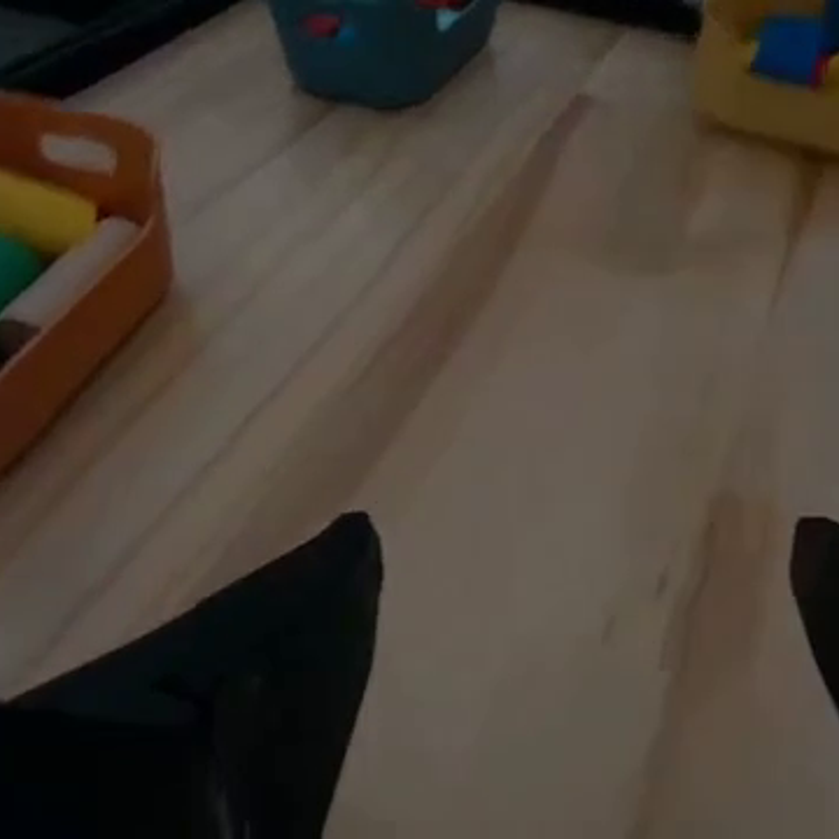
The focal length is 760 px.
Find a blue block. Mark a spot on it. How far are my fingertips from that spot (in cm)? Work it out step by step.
Where the fingertips would meet: pixel (602, 559), depth ≈ 11.0 cm
Blue block: pixel (788, 54), depth ≈ 38.4 cm
Forward = object depth - fingertip depth = 38.4 - 11.0 = 27.4 cm
Right of the fingertips ≈ 12.1 cm
Down from the fingertips ≈ -21.0 cm
Total distance = √(forward² + right² + down²) = √(27.4² + 12.1² + (-21.0)²) = 36.6 cm
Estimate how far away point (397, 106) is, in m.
0.418
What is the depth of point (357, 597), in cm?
9.2
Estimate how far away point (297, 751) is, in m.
0.076
